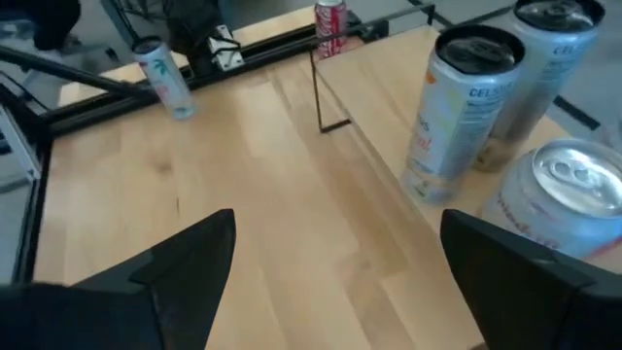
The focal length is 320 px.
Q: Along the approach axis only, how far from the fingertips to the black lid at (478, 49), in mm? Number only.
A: 125
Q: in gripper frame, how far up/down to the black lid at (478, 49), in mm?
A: up 61
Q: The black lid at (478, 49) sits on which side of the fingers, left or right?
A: right
